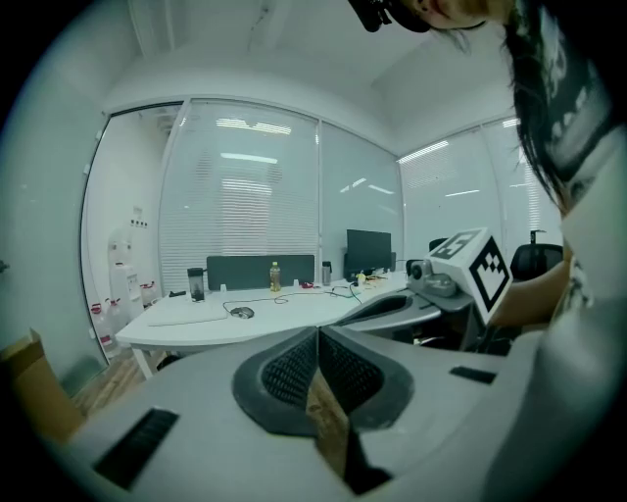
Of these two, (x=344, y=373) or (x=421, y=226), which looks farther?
(x=421, y=226)

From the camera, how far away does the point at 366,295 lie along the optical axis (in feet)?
3.043

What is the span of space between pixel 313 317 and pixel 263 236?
2.355 feet

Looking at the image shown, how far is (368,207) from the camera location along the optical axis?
1.548 meters

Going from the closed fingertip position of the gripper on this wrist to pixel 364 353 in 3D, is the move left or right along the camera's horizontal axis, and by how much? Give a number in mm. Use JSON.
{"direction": "right", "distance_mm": 18}

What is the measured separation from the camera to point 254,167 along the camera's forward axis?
1.034 m

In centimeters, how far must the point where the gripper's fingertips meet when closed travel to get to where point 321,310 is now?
66.1

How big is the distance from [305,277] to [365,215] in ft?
3.076

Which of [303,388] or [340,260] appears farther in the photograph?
[340,260]

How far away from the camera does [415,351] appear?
5.7 cm

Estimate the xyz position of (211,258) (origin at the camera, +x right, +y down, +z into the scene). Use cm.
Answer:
(-70.7, 4.9, 88.8)

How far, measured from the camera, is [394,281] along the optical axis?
124.8cm

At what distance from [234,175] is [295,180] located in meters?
0.492

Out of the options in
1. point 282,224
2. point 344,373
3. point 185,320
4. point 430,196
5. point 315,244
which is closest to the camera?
point 344,373

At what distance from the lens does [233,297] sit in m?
0.843

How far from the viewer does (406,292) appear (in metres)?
0.161

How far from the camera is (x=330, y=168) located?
1.324m

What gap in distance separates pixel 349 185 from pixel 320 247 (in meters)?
0.723

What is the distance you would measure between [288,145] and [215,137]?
626 mm

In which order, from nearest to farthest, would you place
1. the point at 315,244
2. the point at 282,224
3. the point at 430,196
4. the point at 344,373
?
1. the point at 344,373
2. the point at 282,224
3. the point at 315,244
4. the point at 430,196

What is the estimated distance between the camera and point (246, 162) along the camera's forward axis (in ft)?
3.299

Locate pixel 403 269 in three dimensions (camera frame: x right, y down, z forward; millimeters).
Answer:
(1203, 245, 1838)

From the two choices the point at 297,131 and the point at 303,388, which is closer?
the point at 303,388

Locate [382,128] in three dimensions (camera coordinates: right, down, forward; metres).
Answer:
(0.981, -1.779, 1.676)

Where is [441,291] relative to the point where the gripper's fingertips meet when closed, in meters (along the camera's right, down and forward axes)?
(0.117, -0.013, 0.008)

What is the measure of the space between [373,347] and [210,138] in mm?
1511

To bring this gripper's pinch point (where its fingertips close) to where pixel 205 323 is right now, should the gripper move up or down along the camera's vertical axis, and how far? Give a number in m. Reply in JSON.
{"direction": "down", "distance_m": 0.256}
